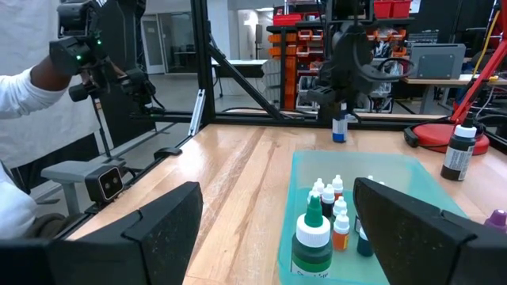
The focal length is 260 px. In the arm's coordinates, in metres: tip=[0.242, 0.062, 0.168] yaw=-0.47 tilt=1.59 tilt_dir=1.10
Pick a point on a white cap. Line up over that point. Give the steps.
White cap: pixel (312, 237)
Where the gripper would land: below the image
Offset right in the image ≈ 0.034 m
Offset up in the image ≈ 0.074 m
Image right, in the arm's axes = (cos(yaw), sin(yaw)) = (cos(-0.47), sin(-0.47)) = (0.892, -0.453)
Image up, in the arm's axes = (-sin(yaw), cos(yaw)) = (0.453, 0.892)
Move = offset right · image right + offset up · image up = 0.034 · (0.892, -0.453) + 0.074 · (0.453, 0.892) = (0.064, 0.051) m
Goal = tip + move = (0.242, 0.062) + (0.064, 0.051) = (0.306, 0.113) m
Length of the move = √(0.064² + 0.051²) = 0.082 m
Lined up before moving (within 0.02 m)? 0.082 ≥ 0.02, so no
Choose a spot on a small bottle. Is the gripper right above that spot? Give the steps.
Small bottle: pixel (342, 226)
Where the gripper would land: below the image
Offset right in the image ≈ 0.085 m
Offset up in the image ≈ 0.146 m
Image right, in the arm's axes = (cos(yaw), sin(yaw)) = (cos(-0.47), sin(-0.47)) = (0.892, -0.453)
Image up, in the arm's axes = (-sin(yaw), cos(yaw)) = (0.453, 0.892)
Move = offset right · image right + offset up · image up = 0.085 · (0.892, -0.453) + 0.146 · (0.453, 0.892) = (0.142, 0.092) m
Goal = tip + move = (0.242, 0.062) + (0.142, 0.092) = (0.384, 0.154) m
Length of the move = √(0.142² + 0.092²) = 0.169 m
Lined up (within 0.02 m)? 0.169 ≥ 0.02, so no
